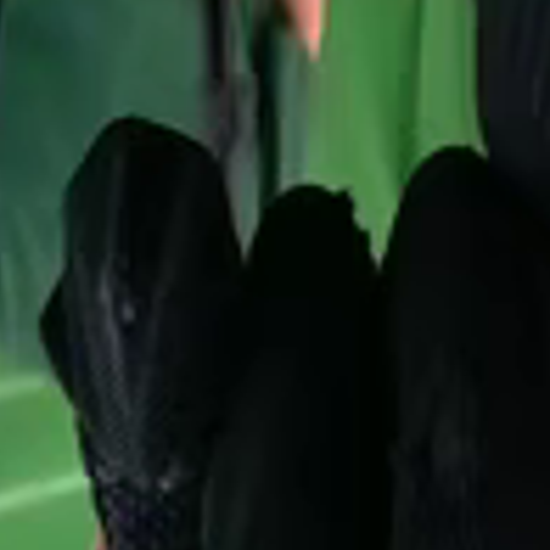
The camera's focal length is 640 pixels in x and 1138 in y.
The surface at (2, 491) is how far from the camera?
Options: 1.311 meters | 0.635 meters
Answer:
1.311 meters
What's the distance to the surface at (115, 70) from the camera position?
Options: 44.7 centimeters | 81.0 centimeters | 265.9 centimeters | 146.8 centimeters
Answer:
81.0 centimeters
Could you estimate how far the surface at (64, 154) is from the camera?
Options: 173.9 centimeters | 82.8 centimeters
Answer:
82.8 centimeters
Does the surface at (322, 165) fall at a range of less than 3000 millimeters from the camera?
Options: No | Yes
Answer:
Yes
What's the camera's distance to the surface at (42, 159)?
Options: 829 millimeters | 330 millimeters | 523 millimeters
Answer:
829 millimeters
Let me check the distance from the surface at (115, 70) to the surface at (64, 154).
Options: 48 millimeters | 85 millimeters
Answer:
85 millimeters
